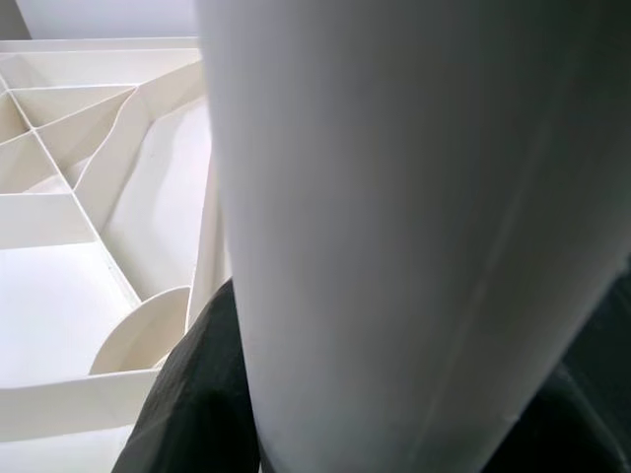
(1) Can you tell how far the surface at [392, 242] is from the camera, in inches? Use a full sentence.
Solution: In this image, the depth of the surface at [392, 242] is roughly 1.9 inches.
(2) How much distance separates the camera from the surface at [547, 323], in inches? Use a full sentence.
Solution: The surface at [547, 323] is at a depth of 2.3 inches.
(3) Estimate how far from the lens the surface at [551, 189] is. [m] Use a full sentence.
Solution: From the viewpoint of this photo, the surface at [551, 189] is 0.047 meters away.
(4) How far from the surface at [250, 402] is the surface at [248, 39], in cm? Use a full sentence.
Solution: Going straight from the surface at [248, 39] to the surface at [250, 402] covers 5.2 centimeters.
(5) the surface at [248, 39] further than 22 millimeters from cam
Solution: yes
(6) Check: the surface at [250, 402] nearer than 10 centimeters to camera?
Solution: yes
